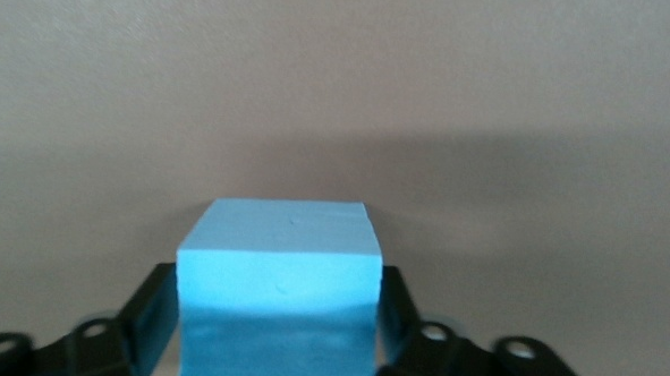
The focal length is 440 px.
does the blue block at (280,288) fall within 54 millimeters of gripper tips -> Yes.
